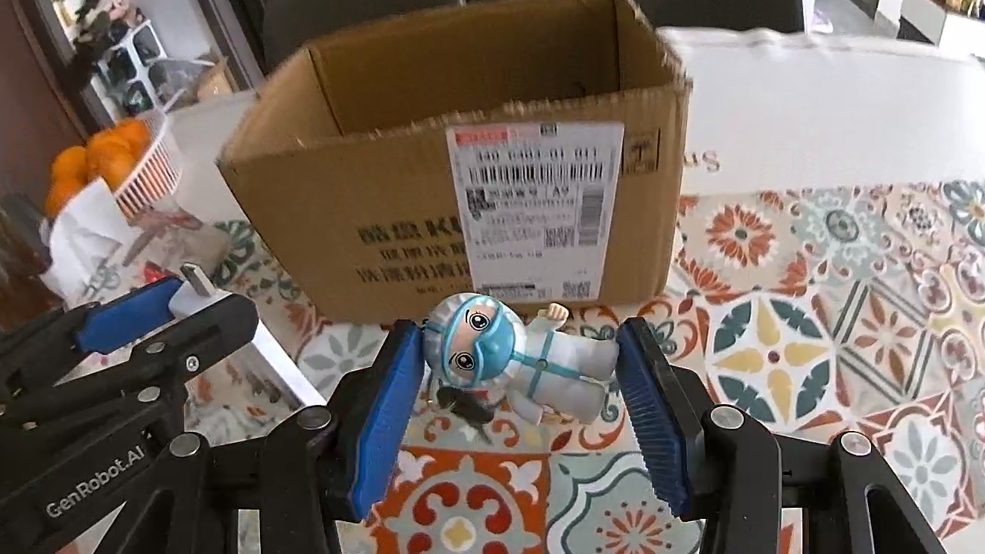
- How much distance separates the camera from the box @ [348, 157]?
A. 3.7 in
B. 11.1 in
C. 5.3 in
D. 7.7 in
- D
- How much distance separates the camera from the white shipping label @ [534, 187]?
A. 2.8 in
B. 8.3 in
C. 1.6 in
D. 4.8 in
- B
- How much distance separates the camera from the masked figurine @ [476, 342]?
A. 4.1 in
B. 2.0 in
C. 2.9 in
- A
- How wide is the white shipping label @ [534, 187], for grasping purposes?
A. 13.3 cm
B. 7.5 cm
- B
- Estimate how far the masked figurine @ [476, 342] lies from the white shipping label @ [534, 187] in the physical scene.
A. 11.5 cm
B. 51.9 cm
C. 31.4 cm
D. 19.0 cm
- A
